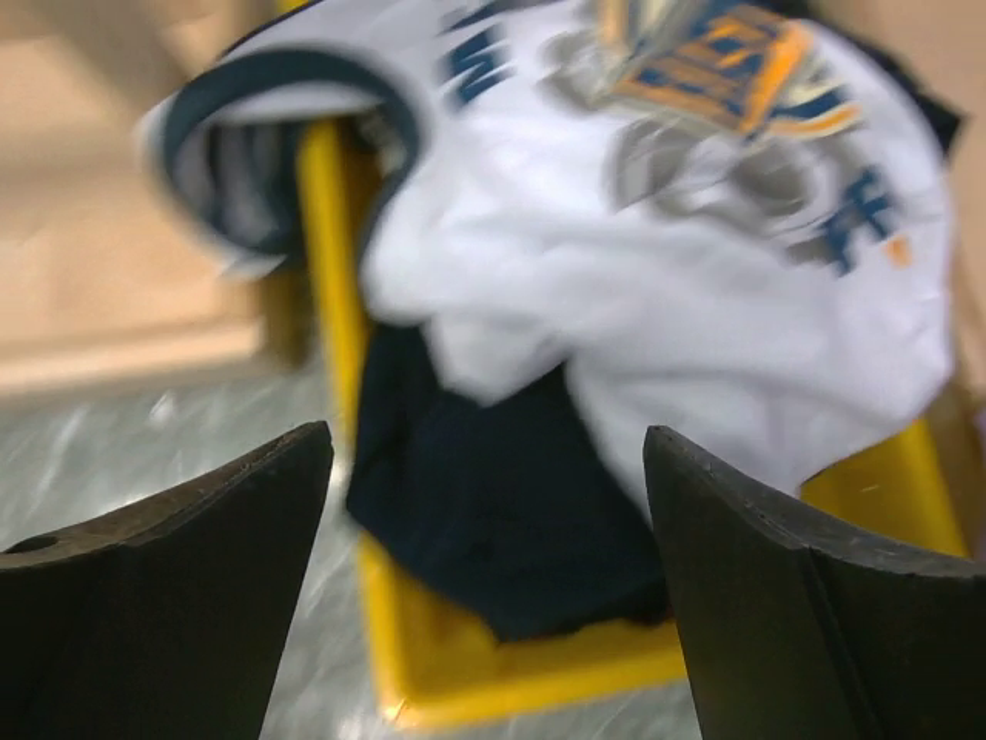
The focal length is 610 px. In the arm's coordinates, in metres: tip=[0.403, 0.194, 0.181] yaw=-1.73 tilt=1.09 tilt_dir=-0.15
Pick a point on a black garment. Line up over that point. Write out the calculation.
Black garment: at (495, 501)
Spot straight below the gripper: (494, 458)
Offset right in the image: about 0.000 m
Offset up in the image: about -0.015 m
Image right, in the arm's axes = (cos(yaw), sin(yaw)) = (cos(-1.73), sin(-1.73)) = (-0.159, -0.987)
Image up, in the arm's axes = (-sin(yaw), cos(yaw)) = (0.987, -0.159)
Move = offset right * image right + offset up * image up = 0.000 * (-0.159, -0.987) + (-0.015) * (0.987, -0.159) = (-0.015, 0.002) m
New position = tip + move = (0.403, 0.194) + (-0.015, 0.002) = (0.388, 0.196) m
Distance to move = sqrt((-0.015)^2 + 0.002^2) = 0.015 m
Lined up to begin with (within 0.02 m)? 0.015 < 0.02, so yes
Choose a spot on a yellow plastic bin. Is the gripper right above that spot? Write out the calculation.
Yellow plastic bin: at (442, 671)
Spot straight below the gripper: (494, 458)
Offset right in the image: about -0.024 m
Offset up in the image: about -0.086 m
Image right, in the arm's axes = (cos(yaw), sin(yaw)) = (cos(-1.73), sin(-1.73)) = (-0.159, -0.987)
Image up, in the arm's axes = (-sin(yaw), cos(yaw)) = (0.987, -0.159)
Move = offset right * image right + offset up * image up = -0.024 * (-0.159, -0.987) + (-0.086) * (0.987, -0.159) = (-0.081, 0.037) m
New position = tip + move = (0.403, 0.194) + (-0.081, 0.037) = (0.322, 0.231) m
Distance to move = sqrt((-0.081)^2 + 0.037^2) = 0.089 m
Lined up (within 0.02 m)? 0.089 >= 0.02, so no
